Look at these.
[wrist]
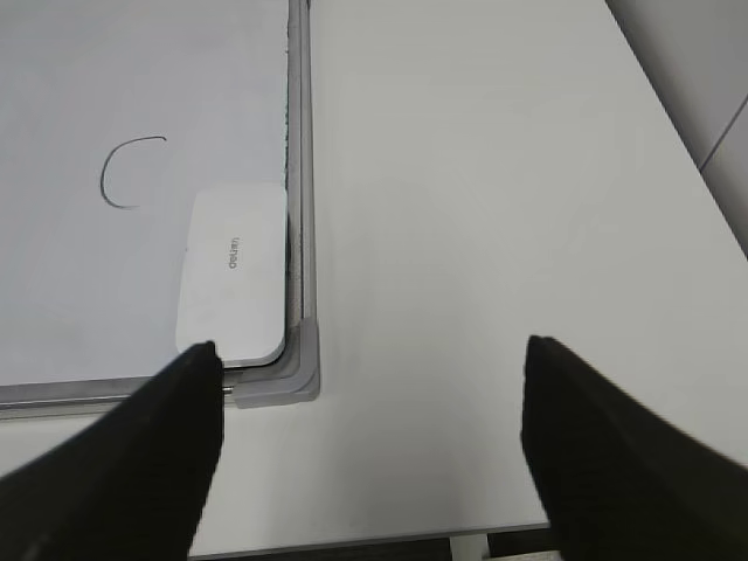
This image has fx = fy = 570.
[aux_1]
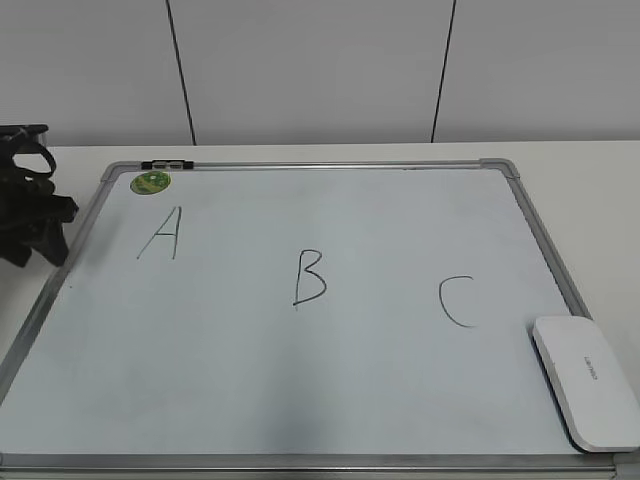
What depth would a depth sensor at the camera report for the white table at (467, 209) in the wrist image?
~411mm

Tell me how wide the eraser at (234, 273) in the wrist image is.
~59mm

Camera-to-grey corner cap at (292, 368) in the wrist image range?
~329mm

